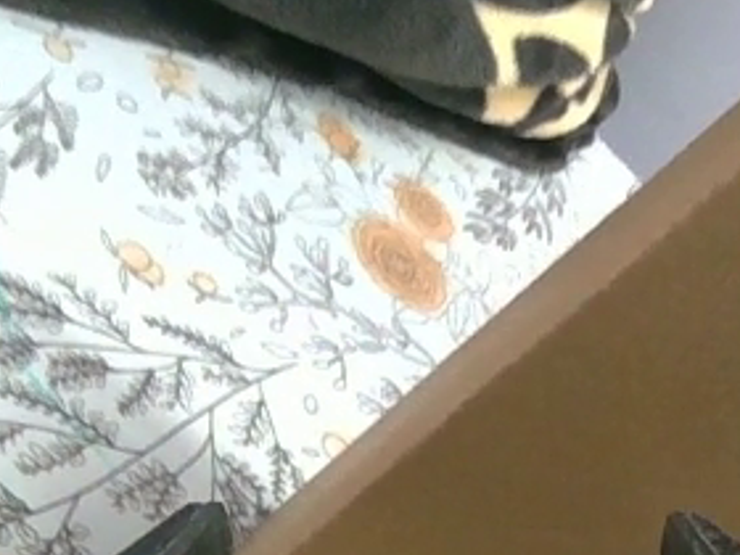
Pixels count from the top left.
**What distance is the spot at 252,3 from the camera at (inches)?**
14.1 inches

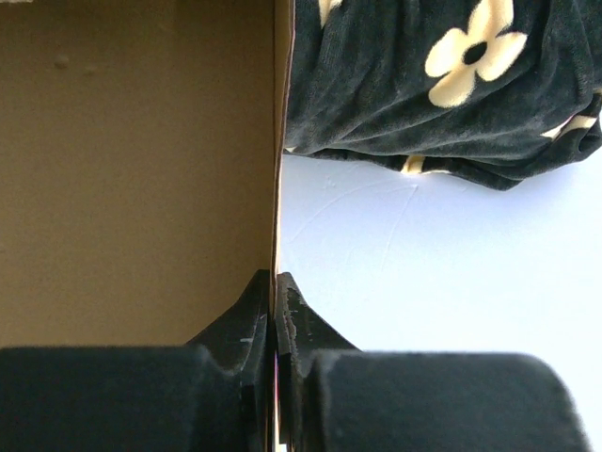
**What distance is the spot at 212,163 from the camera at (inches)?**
6.5 inches

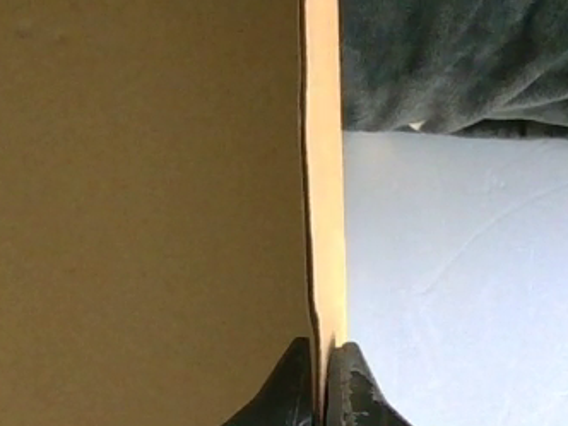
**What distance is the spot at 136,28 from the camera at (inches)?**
6.7 inches

